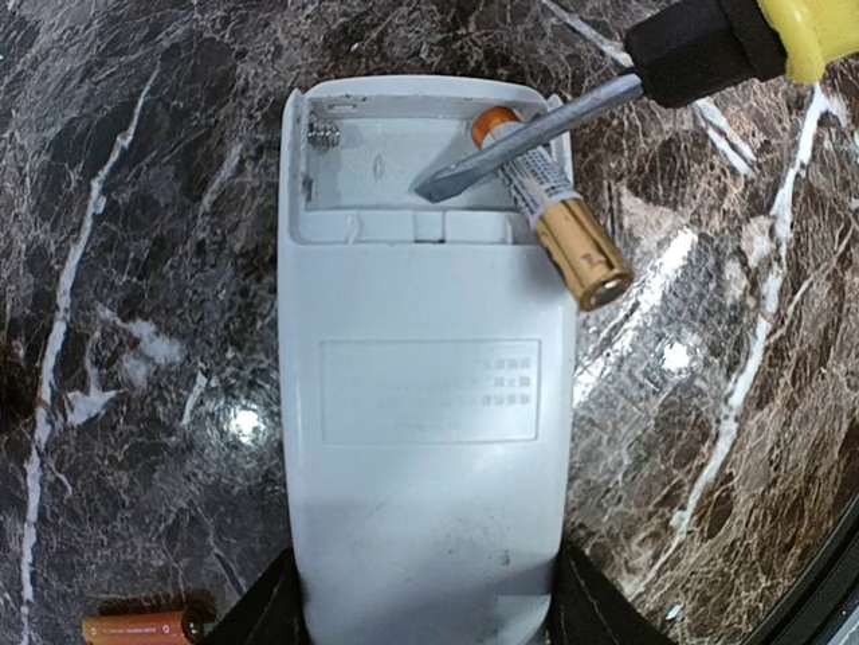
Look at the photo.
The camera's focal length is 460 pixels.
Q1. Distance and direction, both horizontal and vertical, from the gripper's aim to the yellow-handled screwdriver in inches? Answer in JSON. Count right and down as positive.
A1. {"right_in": 1.2, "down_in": -3.9}

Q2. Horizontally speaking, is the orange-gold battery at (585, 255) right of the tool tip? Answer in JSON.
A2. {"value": true}

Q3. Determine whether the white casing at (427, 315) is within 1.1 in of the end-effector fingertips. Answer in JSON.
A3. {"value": false}

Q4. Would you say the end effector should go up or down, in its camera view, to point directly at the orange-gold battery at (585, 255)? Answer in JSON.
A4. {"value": "up"}

